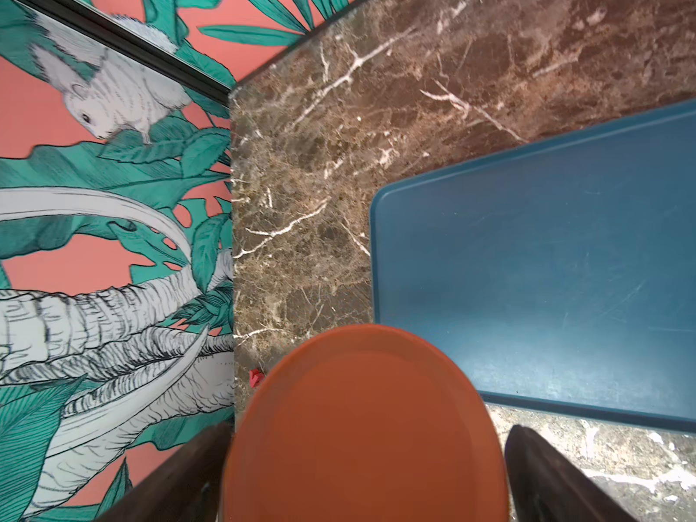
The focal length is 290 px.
Prompt: Need to know: does aligning with the blue tray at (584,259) require a leftward move of the jaws?
Response: no

Prompt: How far must the end effector move forward until its tips are level with the blue tray in millimetres? Reply in plain English.
Response: Looks like 209 mm.

